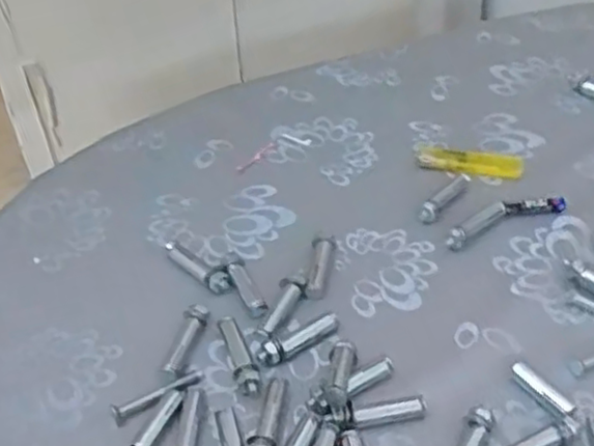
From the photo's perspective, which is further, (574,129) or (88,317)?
(574,129)

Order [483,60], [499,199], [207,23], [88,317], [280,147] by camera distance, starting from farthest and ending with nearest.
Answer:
[207,23], [483,60], [280,147], [499,199], [88,317]

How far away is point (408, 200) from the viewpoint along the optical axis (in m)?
0.527

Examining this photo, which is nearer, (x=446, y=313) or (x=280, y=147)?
(x=446, y=313)

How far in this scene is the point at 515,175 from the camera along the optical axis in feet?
1.807

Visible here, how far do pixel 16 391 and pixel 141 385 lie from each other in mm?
76

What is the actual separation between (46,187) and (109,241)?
8.6cm

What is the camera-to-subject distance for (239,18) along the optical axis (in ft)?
4.049

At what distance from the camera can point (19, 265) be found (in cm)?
49.8

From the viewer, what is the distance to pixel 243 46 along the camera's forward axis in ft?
4.128

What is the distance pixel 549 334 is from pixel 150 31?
0.952 m

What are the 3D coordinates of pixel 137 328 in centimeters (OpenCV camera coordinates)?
(-10.0, 6.6, 45.6)

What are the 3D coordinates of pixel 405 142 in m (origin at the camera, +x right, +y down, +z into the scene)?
(0.087, -0.064, 0.584)

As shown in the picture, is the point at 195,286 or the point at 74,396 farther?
the point at 195,286

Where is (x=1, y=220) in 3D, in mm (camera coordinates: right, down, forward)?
(-218, -2, 532)

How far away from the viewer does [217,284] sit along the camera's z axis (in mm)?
473

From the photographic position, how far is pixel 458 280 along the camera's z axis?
18.79 inches

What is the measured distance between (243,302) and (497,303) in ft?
0.525

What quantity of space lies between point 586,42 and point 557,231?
279 mm

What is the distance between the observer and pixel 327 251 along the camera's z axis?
0.488m

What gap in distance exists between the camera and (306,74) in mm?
673

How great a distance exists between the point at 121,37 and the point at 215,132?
0.693m

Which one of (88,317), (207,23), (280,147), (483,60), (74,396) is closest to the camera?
(74,396)
